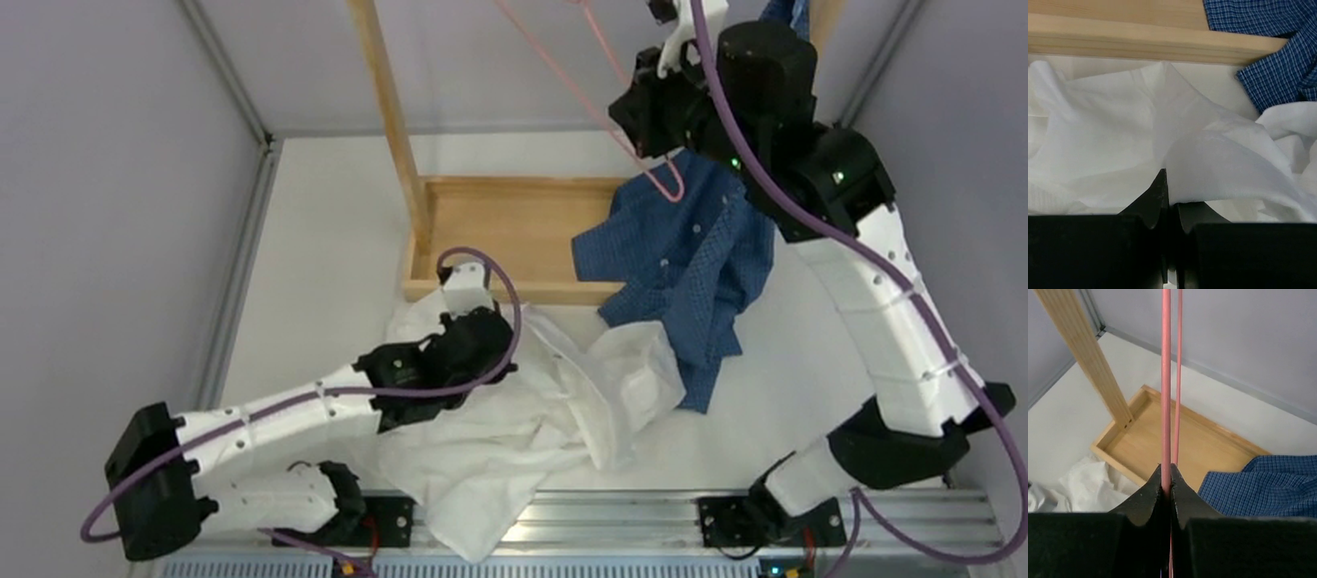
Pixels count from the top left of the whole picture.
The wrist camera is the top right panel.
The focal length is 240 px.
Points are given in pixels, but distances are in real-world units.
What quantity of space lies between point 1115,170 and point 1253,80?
21.1cm

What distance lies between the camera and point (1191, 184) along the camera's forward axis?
0.355ft

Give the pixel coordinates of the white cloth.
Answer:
[1153,120]

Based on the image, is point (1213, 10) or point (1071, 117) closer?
point (1071, 117)

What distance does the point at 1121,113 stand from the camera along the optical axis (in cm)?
23.5

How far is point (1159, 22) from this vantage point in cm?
28.6

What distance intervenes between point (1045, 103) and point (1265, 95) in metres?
0.267

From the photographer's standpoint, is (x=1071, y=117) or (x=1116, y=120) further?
(x=1116, y=120)

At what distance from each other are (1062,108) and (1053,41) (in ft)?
0.245

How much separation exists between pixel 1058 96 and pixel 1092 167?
7.8cm

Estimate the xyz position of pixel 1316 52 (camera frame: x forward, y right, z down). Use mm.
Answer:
(290, 178, -113)

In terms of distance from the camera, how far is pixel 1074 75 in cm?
25.5

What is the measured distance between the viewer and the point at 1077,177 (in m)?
0.237

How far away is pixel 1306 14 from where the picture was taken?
1.028 feet

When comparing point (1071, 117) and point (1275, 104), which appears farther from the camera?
point (1275, 104)

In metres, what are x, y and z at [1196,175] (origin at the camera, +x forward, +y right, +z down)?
(0.111, 0.011, 0.015)

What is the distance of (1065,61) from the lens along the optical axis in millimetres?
253

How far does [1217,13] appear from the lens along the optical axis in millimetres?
311
